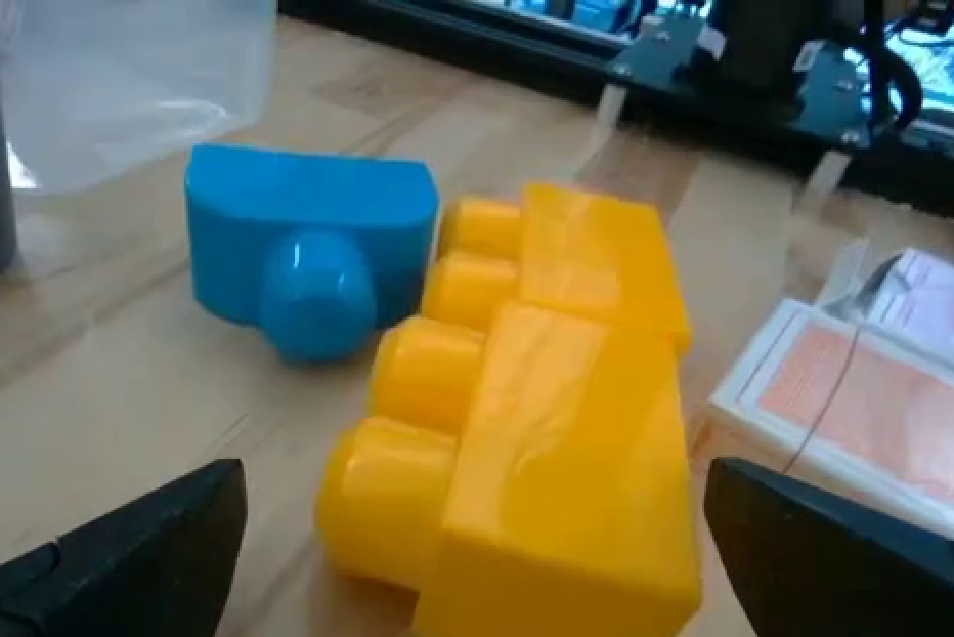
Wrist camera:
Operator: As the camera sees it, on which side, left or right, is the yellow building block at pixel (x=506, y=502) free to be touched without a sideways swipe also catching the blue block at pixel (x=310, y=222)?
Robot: right
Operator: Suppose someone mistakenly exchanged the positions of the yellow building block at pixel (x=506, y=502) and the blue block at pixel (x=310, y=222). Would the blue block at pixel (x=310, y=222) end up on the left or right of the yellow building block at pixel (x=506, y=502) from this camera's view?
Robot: right
